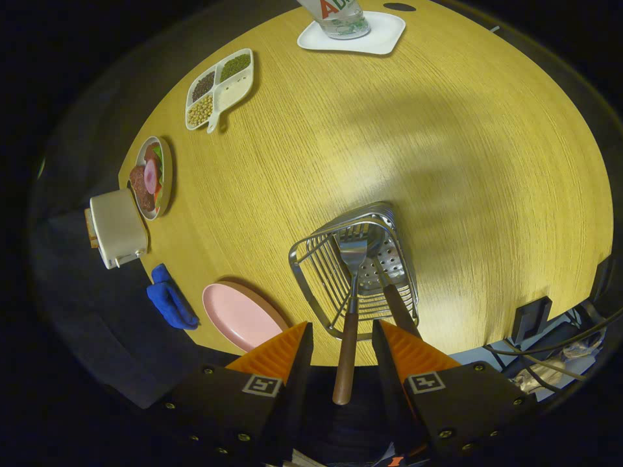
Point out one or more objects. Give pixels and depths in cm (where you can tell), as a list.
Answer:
- wire cutlery holder (318, 279)
- white tray (387, 35)
- round wooden table (474, 162): 14.4 cm
- pink plate (241, 314): 34.8 cm
- fork (350, 334)
- blue cloth (169, 299)

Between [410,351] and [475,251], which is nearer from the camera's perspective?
[410,351]

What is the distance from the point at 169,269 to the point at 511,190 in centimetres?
67.2

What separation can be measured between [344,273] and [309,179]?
127mm

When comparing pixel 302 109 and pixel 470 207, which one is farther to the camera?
pixel 302 109

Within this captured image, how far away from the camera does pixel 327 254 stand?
23.1cm

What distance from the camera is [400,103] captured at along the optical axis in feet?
0.52

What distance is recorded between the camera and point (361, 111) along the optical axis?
180 mm

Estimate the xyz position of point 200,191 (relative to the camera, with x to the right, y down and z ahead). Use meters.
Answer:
(-0.186, -0.078, 0.306)

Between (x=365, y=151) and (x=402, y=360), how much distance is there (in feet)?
0.67

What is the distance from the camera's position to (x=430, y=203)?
176 millimetres

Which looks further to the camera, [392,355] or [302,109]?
[302,109]

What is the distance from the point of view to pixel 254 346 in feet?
1.21

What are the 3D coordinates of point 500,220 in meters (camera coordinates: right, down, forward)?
(0.188, -0.016, 0.145)

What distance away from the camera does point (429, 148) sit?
6.37 inches

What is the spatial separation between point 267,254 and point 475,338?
0.32m

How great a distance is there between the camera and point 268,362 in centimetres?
8.2

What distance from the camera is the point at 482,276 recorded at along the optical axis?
16.7cm
